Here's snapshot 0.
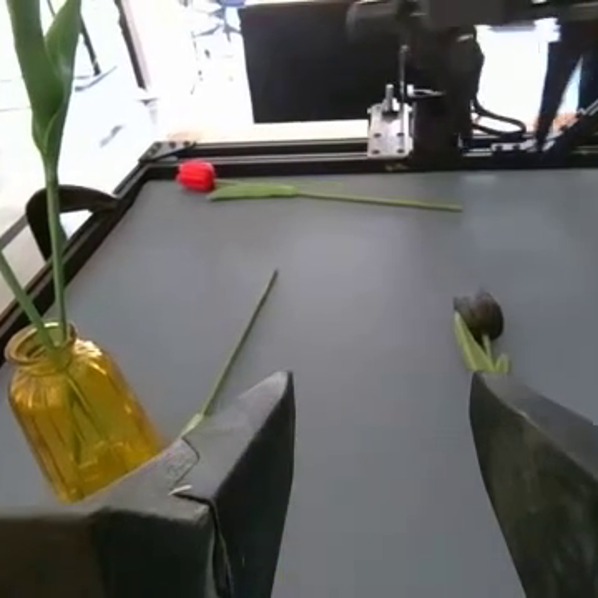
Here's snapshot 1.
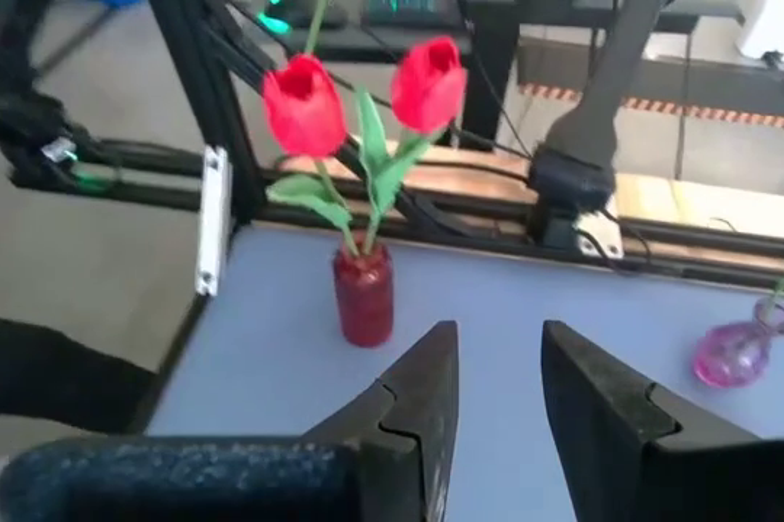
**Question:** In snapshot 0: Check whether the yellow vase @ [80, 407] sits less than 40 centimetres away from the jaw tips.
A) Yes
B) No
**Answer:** A

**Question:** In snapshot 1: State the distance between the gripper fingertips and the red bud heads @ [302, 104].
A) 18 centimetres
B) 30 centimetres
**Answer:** A

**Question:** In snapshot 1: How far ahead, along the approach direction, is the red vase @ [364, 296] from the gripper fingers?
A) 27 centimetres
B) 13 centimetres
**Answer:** A

